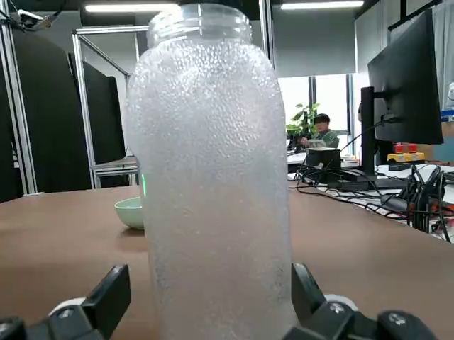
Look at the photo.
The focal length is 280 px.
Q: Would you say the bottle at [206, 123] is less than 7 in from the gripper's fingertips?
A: yes
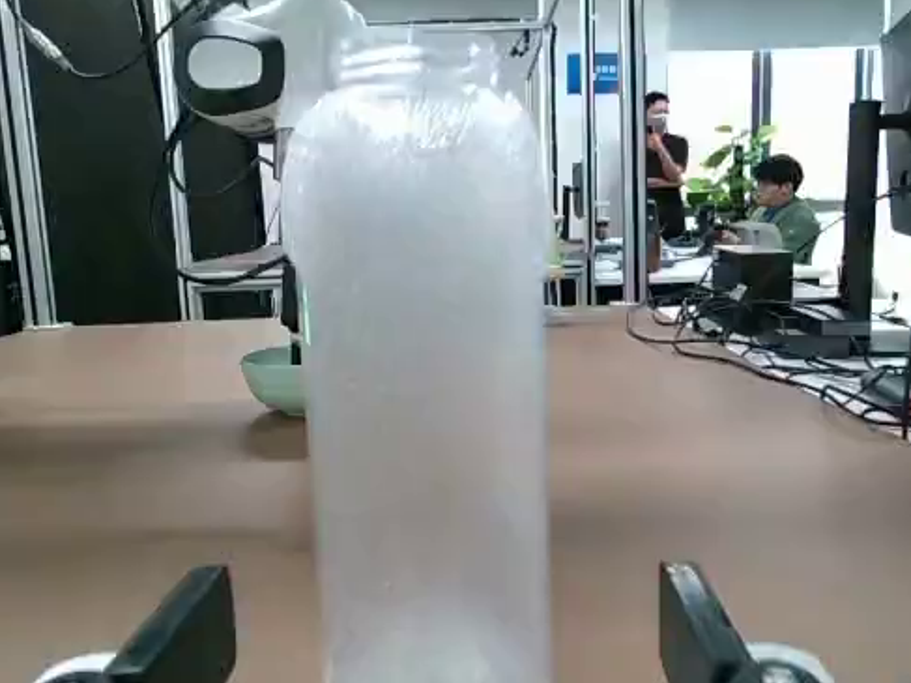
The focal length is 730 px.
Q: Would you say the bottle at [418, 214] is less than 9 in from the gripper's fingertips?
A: yes
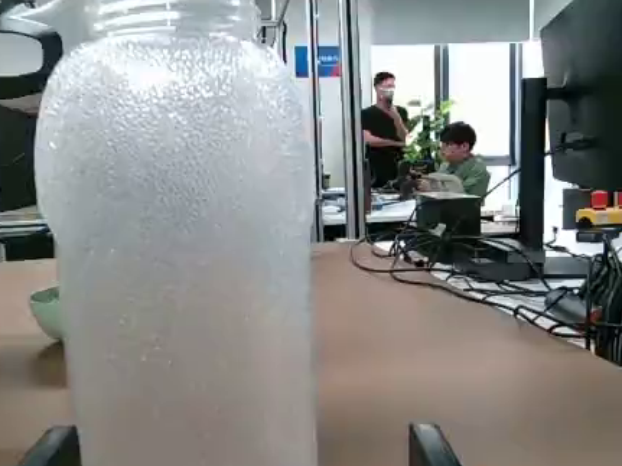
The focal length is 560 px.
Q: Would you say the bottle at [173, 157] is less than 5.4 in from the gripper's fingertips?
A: yes
